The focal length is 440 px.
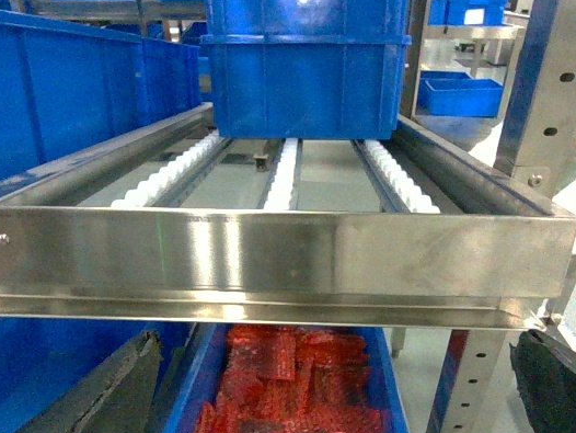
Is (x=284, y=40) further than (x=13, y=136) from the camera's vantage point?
Yes

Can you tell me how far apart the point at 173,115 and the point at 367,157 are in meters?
0.491

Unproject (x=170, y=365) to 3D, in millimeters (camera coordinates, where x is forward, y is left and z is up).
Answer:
(1002, 273, -347)

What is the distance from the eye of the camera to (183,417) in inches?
25.79

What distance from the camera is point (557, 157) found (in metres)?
0.431

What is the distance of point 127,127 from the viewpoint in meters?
0.776

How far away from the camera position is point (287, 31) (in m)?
0.747

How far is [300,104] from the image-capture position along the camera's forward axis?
31.02 inches

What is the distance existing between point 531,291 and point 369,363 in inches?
23.18

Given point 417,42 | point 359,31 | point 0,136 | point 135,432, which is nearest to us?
point 135,432

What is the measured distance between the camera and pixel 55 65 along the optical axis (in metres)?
0.541

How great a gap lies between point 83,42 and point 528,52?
0.540m

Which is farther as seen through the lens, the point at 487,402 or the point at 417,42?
the point at 417,42

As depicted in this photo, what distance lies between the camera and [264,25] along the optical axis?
0.748 metres

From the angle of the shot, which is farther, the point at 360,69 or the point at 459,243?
the point at 360,69

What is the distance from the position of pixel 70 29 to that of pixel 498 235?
0.533 meters

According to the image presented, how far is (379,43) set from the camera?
2.400 feet

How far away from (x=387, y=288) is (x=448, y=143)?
0.373m

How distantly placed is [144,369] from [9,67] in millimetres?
485

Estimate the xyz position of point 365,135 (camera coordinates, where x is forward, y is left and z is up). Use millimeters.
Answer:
(796, -138, 144)

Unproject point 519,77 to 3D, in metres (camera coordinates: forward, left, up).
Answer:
(0.426, -0.222, 0.133)

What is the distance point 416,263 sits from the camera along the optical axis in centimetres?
33.4

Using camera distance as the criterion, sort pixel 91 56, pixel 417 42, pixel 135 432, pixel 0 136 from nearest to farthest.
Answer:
pixel 135 432, pixel 0 136, pixel 91 56, pixel 417 42
